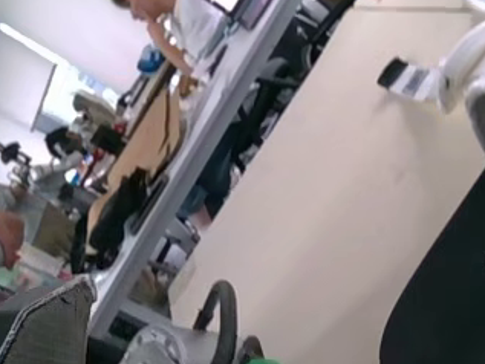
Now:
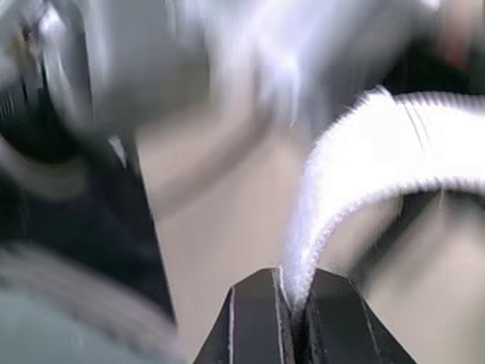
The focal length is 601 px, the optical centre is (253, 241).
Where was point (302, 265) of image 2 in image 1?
moved
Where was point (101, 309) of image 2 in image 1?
out of view
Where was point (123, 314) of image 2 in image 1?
out of view
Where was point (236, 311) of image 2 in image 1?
on the gripper
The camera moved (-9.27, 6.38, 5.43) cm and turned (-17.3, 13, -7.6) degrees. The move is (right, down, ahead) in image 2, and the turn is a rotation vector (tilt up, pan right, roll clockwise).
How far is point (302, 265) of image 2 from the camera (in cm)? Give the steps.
Match in image 1: it moved, so can't triangulate
Depth ≈ 8.2 cm
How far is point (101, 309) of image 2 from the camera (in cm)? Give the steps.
Match in image 1: out of view, so can't triangulate
Depth ≈ 89.5 cm
